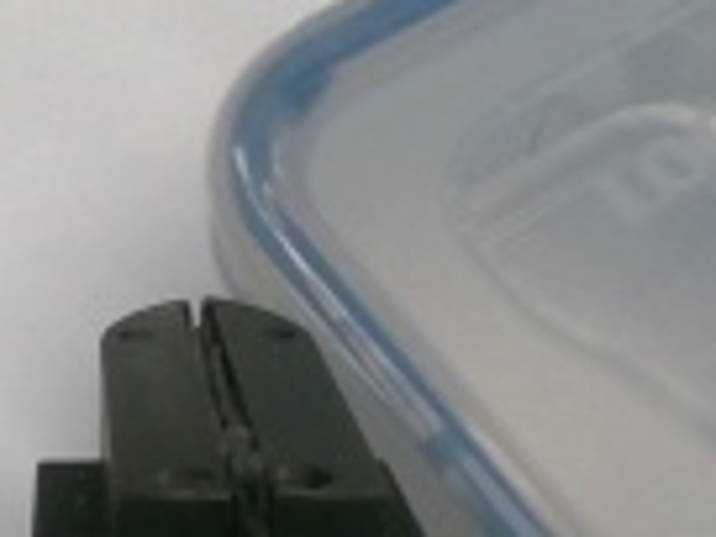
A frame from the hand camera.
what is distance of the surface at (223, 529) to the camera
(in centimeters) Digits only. 7.8
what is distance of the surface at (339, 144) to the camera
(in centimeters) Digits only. 16.8
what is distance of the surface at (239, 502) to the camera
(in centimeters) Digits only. 8.0
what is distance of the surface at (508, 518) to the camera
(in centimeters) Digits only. 13.0
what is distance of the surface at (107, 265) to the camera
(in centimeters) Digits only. 16.1
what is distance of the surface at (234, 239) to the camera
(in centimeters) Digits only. 15.7
